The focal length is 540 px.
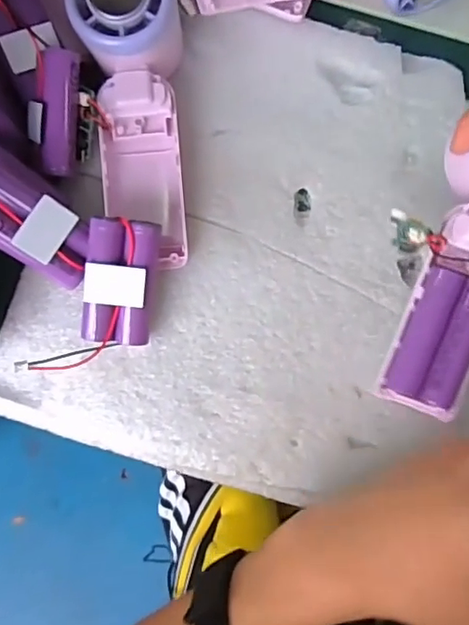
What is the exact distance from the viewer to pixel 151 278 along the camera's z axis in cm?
28.3

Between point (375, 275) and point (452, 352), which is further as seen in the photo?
point (375, 275)

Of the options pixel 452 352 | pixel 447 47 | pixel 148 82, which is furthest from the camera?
pixel 447 47

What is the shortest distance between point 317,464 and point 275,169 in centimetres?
17.1

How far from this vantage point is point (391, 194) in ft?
1.05

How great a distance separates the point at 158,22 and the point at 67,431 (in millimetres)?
225

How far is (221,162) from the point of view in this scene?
318 mm

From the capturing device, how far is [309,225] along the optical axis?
12.50 inches

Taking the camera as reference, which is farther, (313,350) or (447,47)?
(447,47)

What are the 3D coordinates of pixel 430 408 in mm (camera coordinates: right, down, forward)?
(100, 49, 273)

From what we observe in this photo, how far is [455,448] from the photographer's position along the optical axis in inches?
9.60

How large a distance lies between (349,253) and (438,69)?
132 millimetres

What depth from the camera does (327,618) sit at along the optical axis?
8.93 inches

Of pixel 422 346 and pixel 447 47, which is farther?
pixel 447 47

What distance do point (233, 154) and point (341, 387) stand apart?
0.491 feet

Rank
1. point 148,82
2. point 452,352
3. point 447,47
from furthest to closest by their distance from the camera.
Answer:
point 447,47
point 148,82
point 452,352

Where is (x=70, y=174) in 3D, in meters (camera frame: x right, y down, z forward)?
(-0.092, -0.078, 0.307)

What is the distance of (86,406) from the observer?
0.30 m

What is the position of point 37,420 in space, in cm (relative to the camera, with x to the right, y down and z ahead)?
(-10.9, 6.0, 30.3)

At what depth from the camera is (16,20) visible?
0.31 metres

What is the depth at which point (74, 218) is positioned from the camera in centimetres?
28.4

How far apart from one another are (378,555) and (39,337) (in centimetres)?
20.7

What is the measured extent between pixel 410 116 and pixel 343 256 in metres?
0.10
